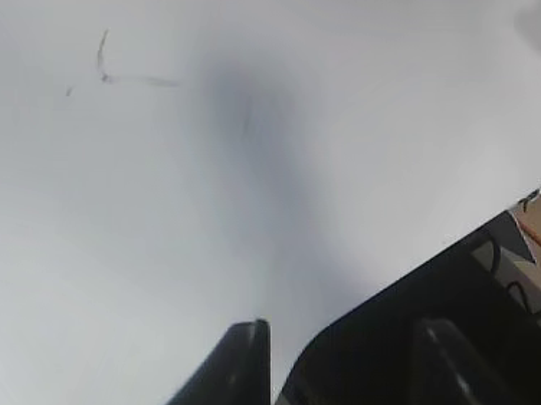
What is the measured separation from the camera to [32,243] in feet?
1.028

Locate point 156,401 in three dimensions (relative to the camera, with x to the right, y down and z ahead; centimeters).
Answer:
(-5.2, 9.1, 33.3)

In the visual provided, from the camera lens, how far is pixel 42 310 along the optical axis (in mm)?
318

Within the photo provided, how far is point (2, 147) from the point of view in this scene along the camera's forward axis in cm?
30.6

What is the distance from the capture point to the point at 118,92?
31.1cm

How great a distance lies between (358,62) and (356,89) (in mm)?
13

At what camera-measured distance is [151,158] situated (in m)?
0.317

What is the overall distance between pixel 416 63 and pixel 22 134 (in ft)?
0.590

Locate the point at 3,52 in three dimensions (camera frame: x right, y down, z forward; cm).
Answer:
(-10.9, -6.2, 30.1)

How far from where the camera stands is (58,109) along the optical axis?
30.8 cm

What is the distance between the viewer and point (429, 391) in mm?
103

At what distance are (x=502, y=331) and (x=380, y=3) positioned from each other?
540 mm

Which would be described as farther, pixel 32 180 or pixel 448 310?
pixel 448 310

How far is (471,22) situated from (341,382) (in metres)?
0.526

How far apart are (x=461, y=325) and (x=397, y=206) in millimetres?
487

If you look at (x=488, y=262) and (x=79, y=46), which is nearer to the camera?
(x=79, y=46)

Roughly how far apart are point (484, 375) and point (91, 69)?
250mm

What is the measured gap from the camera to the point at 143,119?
314 mm

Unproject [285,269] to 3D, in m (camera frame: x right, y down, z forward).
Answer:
(0.007, 0.032, 0.336)

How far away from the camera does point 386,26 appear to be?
330 millimetres
